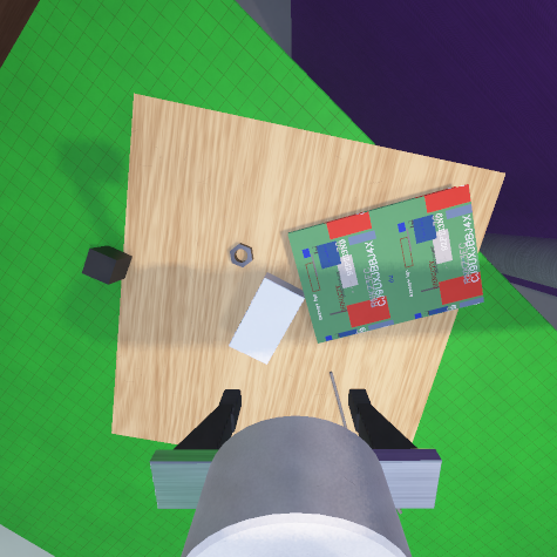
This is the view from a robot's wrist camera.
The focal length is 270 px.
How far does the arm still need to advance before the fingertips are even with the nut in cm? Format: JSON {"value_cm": 20.0}
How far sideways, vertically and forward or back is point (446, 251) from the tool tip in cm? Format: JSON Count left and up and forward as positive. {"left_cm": -17.8, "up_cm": 5.1, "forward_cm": 18.6}
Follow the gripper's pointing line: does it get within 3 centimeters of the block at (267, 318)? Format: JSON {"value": false}
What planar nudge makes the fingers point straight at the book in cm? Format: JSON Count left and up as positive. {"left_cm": -11.4, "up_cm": 3.6}
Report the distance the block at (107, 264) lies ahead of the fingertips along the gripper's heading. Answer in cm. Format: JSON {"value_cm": 17.8}
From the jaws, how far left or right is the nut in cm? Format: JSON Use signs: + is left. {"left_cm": 7.1}
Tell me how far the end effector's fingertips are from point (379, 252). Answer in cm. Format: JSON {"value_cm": 21.7}
